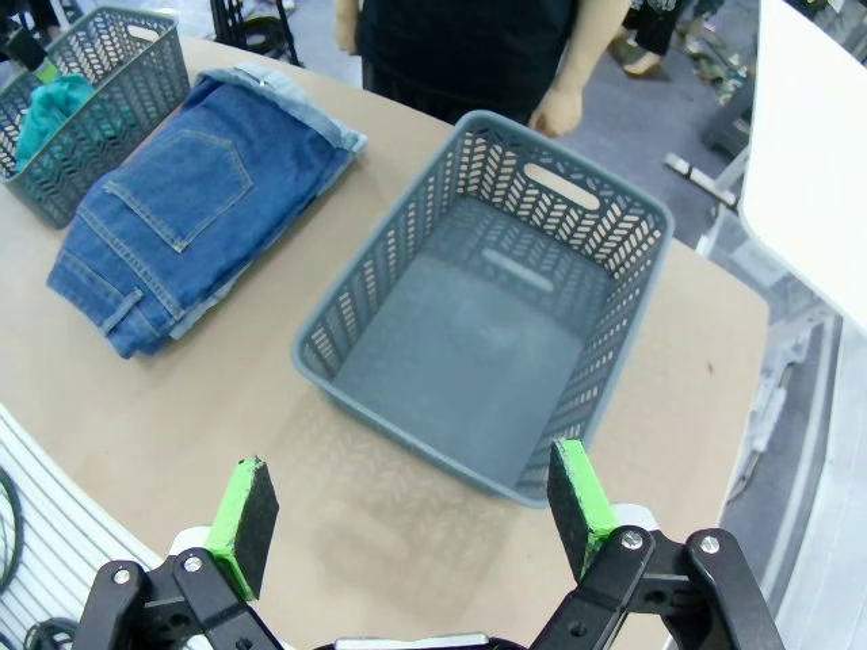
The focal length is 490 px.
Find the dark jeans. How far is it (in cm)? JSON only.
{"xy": [447, 109], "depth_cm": 76.6}
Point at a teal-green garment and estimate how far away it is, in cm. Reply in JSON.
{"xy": [56, 100], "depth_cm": 44.3}
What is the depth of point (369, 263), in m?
0.40
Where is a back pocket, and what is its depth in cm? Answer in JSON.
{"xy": [187, 176], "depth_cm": 46.4}
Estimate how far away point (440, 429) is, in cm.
45.6
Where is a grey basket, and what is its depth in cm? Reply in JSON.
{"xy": [474, 335], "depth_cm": 49.1}
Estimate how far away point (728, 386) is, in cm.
50.2
